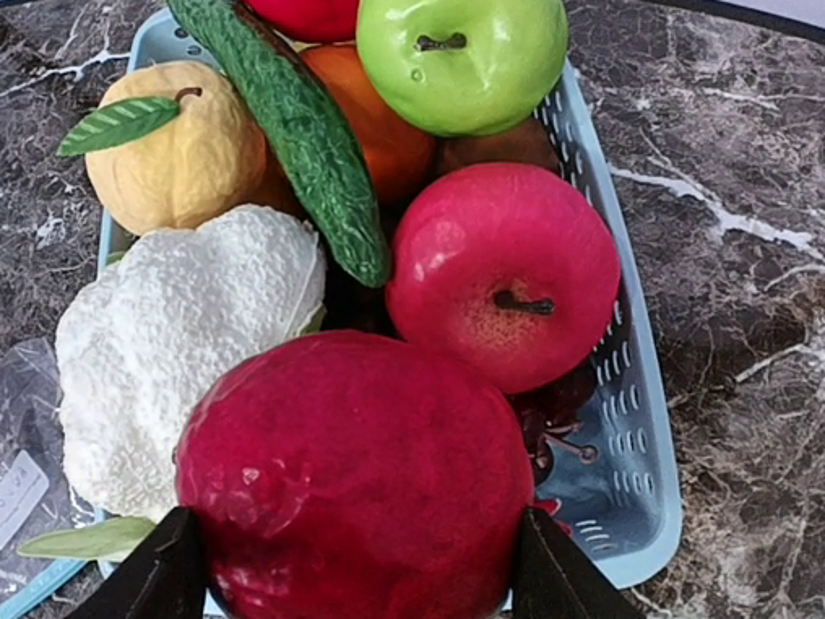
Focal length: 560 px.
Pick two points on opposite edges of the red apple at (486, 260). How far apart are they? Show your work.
Real size ≈ 6.9 cm
Endpoints: (405, 216), (607, 325)
Apparent size = sqrt((607 - 405)^2 + (325 - 216)^2) = 230 px
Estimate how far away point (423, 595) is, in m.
0.077
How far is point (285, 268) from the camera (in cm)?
16.0
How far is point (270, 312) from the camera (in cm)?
15.4
